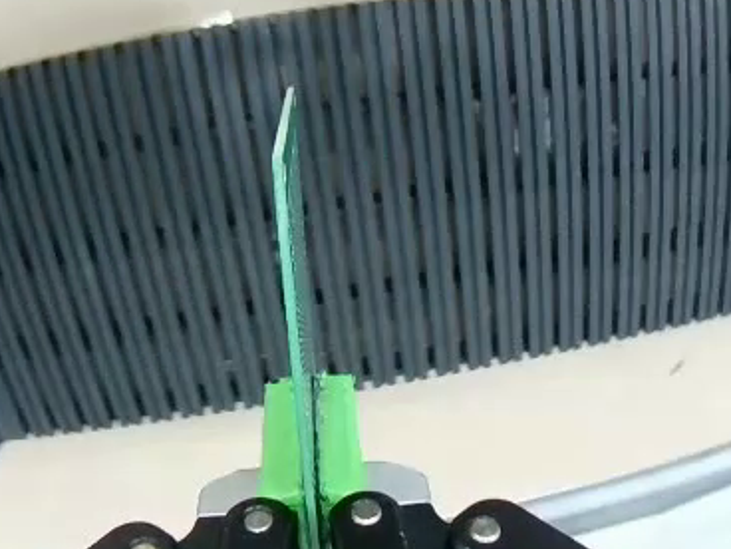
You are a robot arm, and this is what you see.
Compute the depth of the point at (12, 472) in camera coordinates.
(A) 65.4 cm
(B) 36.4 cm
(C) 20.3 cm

B

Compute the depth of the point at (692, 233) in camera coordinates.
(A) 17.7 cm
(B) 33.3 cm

B

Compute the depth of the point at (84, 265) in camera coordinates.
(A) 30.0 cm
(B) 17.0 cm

A

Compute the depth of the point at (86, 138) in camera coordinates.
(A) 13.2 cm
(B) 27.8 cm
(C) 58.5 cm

B

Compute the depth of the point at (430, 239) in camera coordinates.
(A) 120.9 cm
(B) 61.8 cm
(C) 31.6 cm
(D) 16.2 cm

C

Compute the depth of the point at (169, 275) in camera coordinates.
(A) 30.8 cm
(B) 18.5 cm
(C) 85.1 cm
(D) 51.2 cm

A

